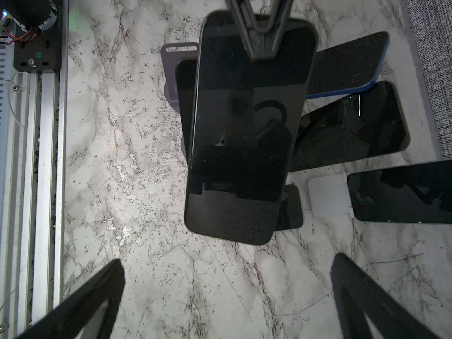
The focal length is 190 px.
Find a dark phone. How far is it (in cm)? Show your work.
Pixel: (355, 128)
Edge pixels: (334, 101), (351, 160)
Span in pixels = √((351 - 334)² + (160 - 101)²) = 61 px
Real span ≈ 7.0 cm
Distance from the camera = focal length × real span / span in pixels = 190 × 7.0 / 61 = 21.8 cm
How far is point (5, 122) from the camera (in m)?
0.318
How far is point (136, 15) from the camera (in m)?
0.370
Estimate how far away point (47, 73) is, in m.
0.338
